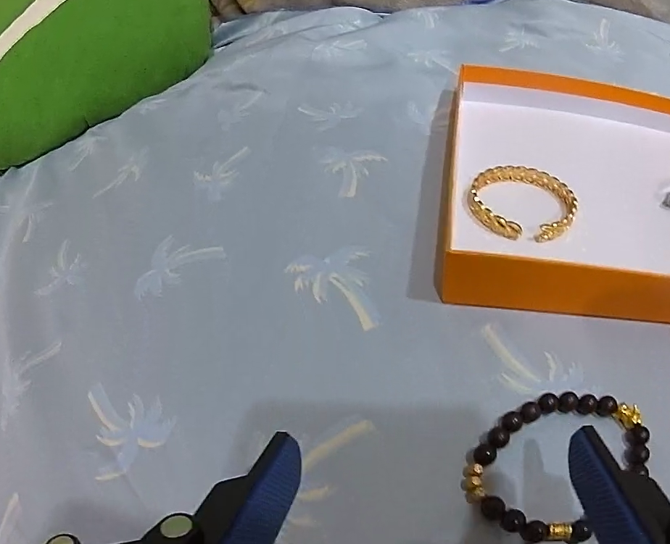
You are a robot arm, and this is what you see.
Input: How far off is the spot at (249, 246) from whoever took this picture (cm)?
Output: Maybe 23.2 cm.
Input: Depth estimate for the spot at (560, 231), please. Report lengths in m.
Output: Looks like 0.207 m.
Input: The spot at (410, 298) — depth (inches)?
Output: Depth: 7.6 in.
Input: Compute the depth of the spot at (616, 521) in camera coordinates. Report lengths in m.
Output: That's 0.066 m.
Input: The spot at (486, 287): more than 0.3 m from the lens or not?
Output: no
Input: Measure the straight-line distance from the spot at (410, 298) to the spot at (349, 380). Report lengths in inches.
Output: My estimate is 1.9 in.
